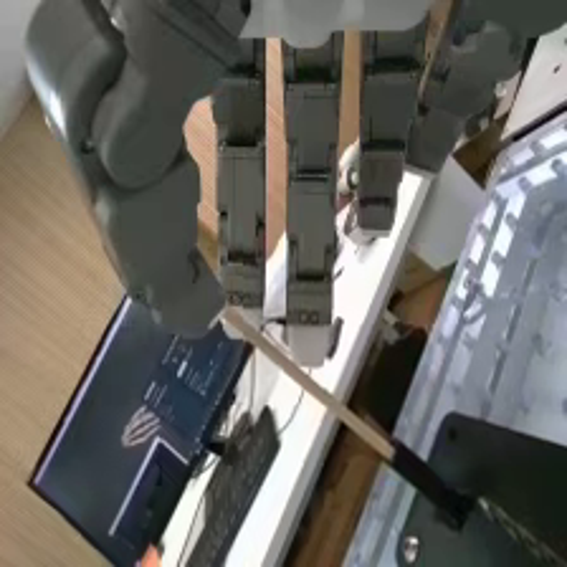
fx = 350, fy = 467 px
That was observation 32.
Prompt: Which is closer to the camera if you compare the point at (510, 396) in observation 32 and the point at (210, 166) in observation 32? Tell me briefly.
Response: The point at (510, 396) in observation 32 is nearer.

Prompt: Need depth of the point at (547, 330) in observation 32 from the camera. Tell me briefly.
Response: 19 centimeters from the camera.

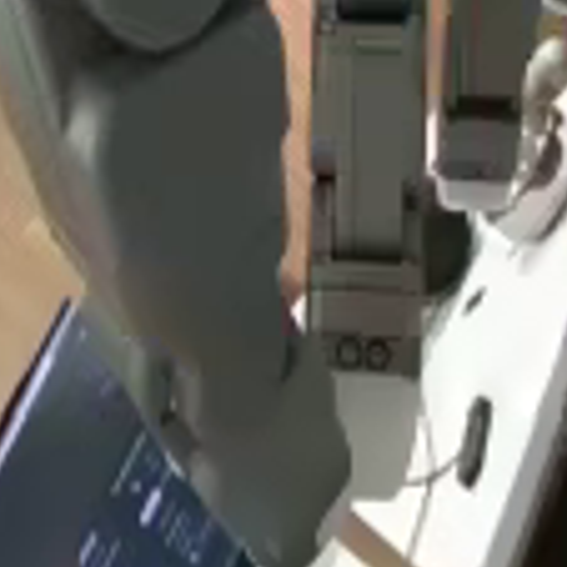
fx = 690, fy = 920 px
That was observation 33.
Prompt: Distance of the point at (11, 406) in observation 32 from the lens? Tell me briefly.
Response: I'd say 227 centimeters.

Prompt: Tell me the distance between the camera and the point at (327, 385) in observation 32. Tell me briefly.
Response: 58 centimeters, roughly.

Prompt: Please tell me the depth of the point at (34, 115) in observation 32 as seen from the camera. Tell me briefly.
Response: That's 240 centimeters.

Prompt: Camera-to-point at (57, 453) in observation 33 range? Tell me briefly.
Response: Its depth is about 87 centimeters.

